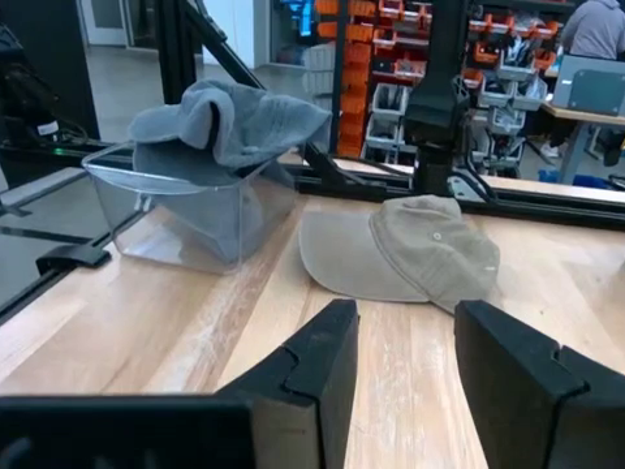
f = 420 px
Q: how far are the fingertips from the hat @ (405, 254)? 12 inches
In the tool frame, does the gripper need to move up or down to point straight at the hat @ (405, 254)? down
